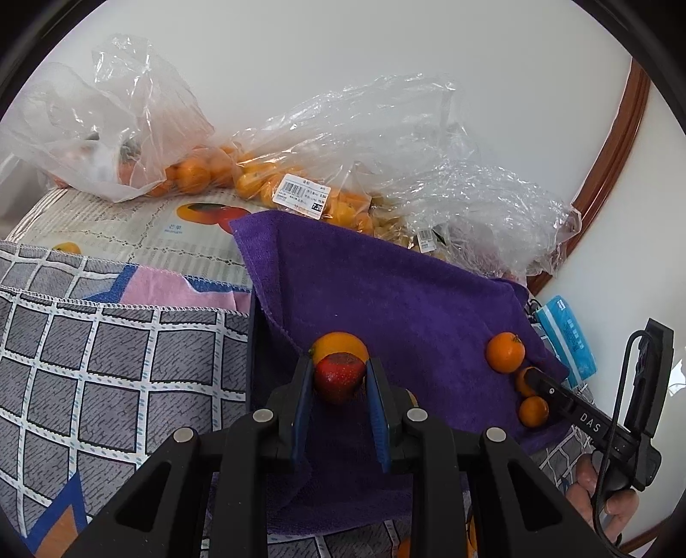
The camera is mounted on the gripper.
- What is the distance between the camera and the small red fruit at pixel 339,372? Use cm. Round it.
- 11cm.
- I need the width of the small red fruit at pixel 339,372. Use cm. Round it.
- 2cm.
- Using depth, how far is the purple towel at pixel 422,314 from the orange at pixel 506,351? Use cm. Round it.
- 9cm.
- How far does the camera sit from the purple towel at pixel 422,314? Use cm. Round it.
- 24cm.
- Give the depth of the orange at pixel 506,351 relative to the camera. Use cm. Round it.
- 21cm.
